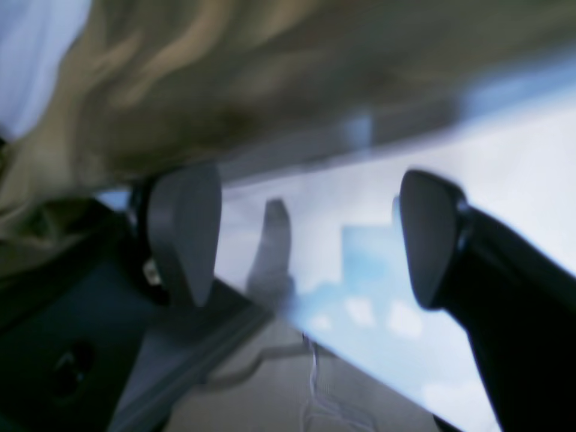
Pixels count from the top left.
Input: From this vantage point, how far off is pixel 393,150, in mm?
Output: 156
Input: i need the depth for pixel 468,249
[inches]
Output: 2.8
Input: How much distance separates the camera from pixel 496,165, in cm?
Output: 14.6
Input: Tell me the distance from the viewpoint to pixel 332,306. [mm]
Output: 195
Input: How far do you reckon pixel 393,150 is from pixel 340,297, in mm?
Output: 89
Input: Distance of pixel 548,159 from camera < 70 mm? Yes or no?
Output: no
